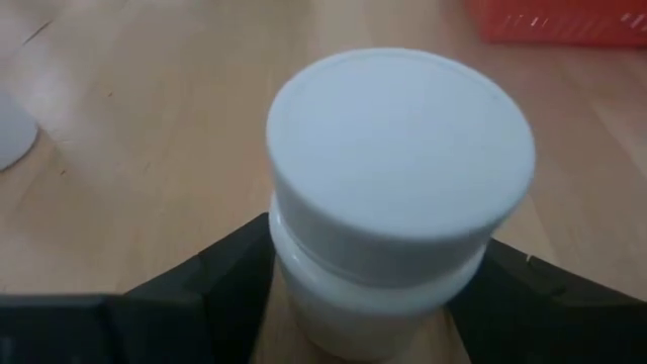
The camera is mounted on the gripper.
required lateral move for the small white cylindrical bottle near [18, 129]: left
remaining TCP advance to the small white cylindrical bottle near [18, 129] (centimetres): 1.4
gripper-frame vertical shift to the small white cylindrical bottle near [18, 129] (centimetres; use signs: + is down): -3.4
